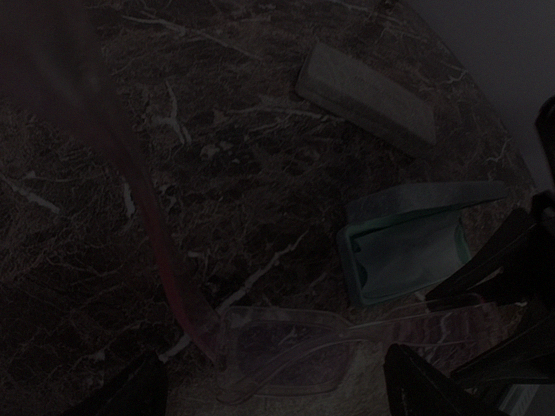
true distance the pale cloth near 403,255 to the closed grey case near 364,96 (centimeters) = 15
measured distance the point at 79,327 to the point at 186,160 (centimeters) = 14
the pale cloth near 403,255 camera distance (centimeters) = 24
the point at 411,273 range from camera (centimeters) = 24
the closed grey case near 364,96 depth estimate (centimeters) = 26
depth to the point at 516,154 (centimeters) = 45
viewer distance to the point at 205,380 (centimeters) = 17
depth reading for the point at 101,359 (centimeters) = 15
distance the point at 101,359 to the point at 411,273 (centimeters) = 25
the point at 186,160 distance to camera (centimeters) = 22
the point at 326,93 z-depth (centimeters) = 26
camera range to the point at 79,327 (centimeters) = 15
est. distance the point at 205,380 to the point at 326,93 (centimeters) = 26
